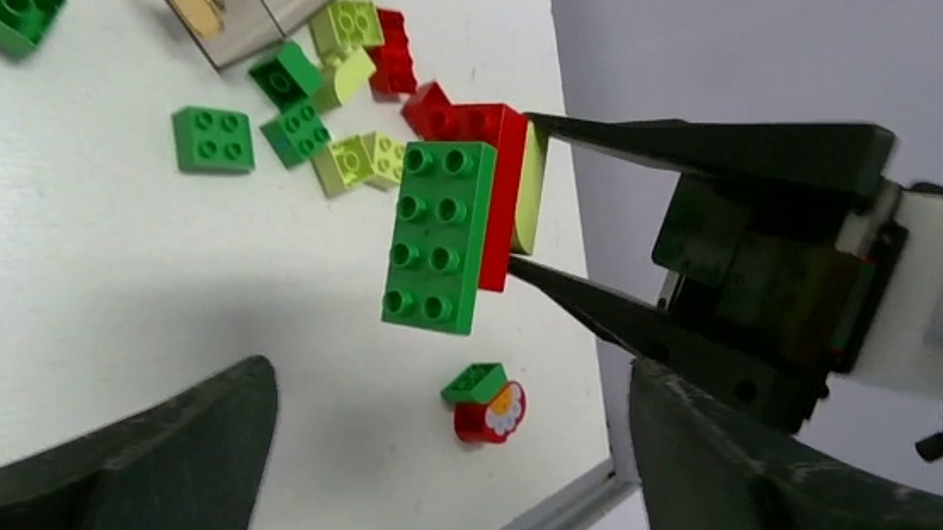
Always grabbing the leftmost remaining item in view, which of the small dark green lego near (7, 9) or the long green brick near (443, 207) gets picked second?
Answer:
the long green brick
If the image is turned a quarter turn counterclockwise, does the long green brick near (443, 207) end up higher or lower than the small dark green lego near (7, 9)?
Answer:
higher
